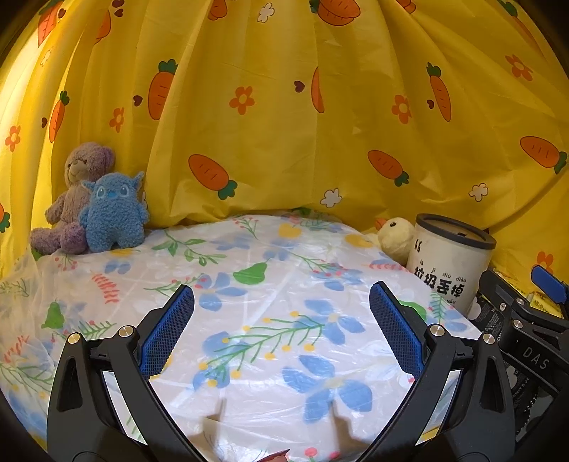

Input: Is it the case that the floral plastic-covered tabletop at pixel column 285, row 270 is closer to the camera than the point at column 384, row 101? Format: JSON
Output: {"value": true}
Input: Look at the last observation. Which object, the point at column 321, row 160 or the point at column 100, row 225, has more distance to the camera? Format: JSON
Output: {"value": "point at column 321, row 160"}
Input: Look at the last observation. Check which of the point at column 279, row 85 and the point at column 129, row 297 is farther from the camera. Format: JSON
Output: {"value": "point at column 279, row 85"}
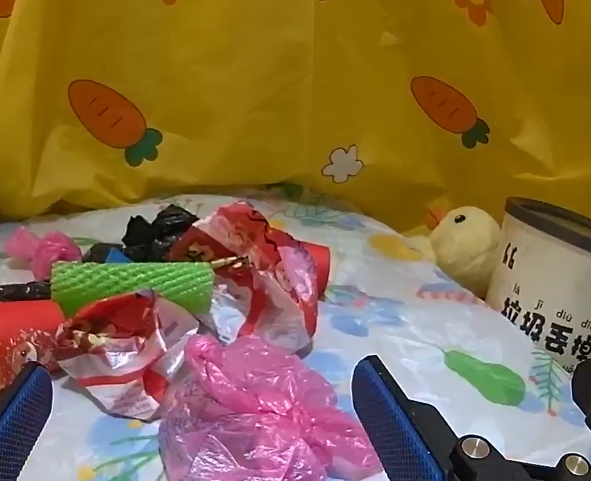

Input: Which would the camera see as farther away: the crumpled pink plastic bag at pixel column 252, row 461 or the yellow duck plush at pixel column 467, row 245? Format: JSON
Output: {"value": "yellow duck plush"}
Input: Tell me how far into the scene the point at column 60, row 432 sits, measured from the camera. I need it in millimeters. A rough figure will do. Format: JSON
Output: {"value_mm": 201}
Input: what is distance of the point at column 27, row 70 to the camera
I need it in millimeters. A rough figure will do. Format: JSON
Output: {"value_mm": 391}
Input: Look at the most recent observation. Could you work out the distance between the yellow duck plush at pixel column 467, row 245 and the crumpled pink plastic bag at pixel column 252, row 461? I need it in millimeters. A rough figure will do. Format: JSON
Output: {"value_mm": 485}
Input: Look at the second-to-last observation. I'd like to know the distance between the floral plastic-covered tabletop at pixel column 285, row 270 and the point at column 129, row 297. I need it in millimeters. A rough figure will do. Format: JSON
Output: {"value_mm": 297}
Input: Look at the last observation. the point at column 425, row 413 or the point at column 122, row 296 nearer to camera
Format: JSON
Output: {"value": "point at column 425, row 413"}
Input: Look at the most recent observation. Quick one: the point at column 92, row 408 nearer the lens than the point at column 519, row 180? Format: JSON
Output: {"value": true}
